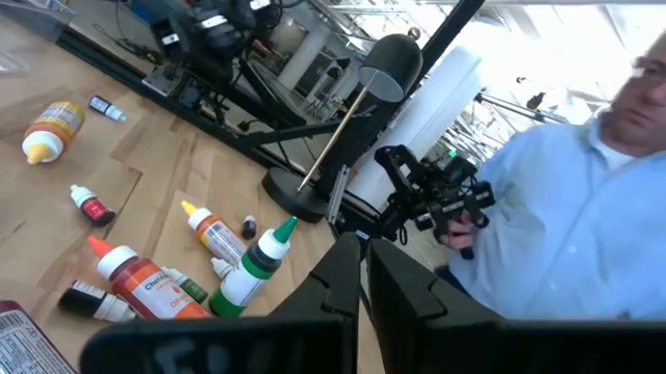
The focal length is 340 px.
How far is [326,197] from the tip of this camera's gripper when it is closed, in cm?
51.5

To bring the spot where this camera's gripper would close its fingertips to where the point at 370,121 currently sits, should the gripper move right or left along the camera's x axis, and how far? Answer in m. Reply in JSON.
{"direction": "right", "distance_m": 0.053}

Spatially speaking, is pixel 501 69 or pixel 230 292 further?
pixel 501 69

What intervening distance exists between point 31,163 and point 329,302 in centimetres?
28.7

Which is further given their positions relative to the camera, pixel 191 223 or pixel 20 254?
pixel 191 223

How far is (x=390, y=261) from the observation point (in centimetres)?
8.4

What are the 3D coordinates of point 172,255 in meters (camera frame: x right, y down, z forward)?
(-0.133, 0.051, 0.273)

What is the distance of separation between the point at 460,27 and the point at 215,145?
440mm

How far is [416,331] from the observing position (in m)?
0.062

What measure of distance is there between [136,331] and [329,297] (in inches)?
1.43

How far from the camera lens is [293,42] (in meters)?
3.105

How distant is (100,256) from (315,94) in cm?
302.4

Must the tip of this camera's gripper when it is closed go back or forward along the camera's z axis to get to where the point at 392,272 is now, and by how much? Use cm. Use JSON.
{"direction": "back", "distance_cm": 3.2}

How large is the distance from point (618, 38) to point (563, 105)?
0.656 meters

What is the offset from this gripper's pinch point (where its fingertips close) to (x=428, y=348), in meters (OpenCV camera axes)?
(0.006, 0.008, -0.052)

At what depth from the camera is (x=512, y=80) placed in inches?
136.00

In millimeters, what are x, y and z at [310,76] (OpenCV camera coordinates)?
(-231, -1060, 3082)

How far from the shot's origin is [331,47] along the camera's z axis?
307.8 cm

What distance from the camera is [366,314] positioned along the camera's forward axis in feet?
1.307

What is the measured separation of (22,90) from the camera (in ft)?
1.006

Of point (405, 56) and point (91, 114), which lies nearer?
point (91, 114)

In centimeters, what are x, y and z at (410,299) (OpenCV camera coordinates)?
(1.5, 2.1, 6.6)

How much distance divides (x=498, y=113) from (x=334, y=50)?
182.9 cm

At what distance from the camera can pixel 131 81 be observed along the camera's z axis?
0.477 metres

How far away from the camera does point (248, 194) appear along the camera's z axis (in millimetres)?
441

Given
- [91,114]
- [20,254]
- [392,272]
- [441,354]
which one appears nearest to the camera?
[441,354]

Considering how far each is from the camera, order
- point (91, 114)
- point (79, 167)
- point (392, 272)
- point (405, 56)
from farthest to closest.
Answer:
point (405, 56)
point (91, 114)
point (79, 167)
point (392, 272)
